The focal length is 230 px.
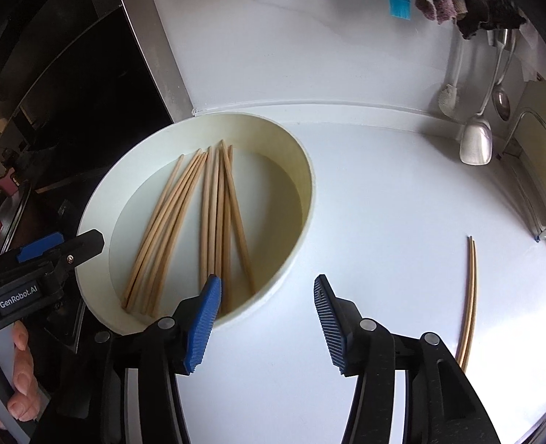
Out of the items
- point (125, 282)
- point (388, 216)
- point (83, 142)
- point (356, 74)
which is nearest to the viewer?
point (125, 282)

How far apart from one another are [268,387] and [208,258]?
5.64 inches

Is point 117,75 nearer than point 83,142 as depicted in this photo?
Yes

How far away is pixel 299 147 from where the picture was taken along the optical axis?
0.218m

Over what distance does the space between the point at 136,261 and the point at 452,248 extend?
384 mm

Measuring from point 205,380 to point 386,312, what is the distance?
0.646ft

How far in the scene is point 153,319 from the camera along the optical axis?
18.9cm

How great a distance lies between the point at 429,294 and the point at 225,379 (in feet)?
0.763

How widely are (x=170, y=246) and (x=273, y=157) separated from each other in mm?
168

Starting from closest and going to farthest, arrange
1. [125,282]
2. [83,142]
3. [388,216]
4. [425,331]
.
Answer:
[425,331]
[125,282]
[388,216]
[83,142]

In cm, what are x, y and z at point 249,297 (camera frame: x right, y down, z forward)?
(-2.1, 6.8, 19.6)

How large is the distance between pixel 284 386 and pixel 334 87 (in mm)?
417

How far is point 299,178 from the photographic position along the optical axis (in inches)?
9.39

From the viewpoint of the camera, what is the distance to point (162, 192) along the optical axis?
0.935 ft

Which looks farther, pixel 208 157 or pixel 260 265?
pixel 208 157

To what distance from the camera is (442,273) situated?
20.4 cm

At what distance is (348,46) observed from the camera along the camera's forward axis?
24.8 cm

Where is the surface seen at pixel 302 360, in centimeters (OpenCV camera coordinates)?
(2.8, 13.0, 18.1)

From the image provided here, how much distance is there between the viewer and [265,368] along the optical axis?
0.181m

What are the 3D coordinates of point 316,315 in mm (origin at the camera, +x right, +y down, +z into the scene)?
(43, 91, 204)

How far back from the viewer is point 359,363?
0.204 ft

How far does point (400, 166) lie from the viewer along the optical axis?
295mm

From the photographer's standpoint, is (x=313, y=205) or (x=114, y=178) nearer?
(x=313, y=205)
